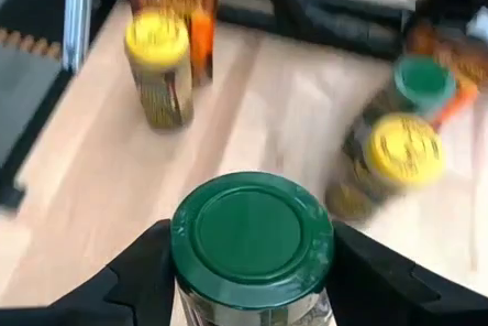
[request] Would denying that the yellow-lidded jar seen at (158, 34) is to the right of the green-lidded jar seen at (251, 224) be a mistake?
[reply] No.
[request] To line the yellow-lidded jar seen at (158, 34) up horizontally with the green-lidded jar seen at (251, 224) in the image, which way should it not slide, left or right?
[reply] Left.
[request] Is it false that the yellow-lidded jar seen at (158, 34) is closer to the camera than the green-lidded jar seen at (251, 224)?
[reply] Yes.
